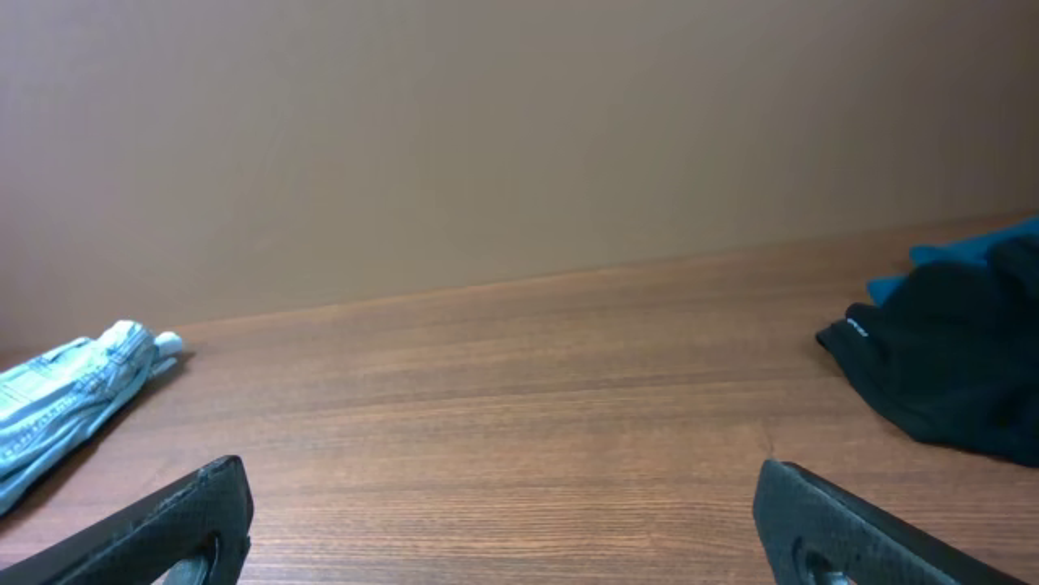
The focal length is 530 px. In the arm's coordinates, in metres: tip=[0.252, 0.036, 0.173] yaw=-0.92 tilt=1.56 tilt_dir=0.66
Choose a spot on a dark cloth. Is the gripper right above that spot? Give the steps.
Dark cloth: at (935, 351)
Where the gripper would land: below the image
Error right in the image ≈ 0.245 m
Error up in the image ≈ 0.221 m
Image right, in the arm's axes = (cos(yaw), sin(yaw)) = (cos(-0.92), sin(-0.92)) = (0.606, -0.796)
Image up, in the arm's axes = (-sin(yaw), cos(yaw)) = (0.796, 0.606)
Move = error right × image right + error up × image up = 0.245 × (0.606, -0.796) + 0.221 × (0.796, 0.606) = (0.324, -0.061) m
Target = tip + move = (0.252, 0.036) + (0.324, -0.061) = (0.576, -0.025) m
Distance to move = √(0.324² + (-0.061)²) = 0.330 m
Lined up (within 0.02 m)? 0.330 ≥ 0.02, so no
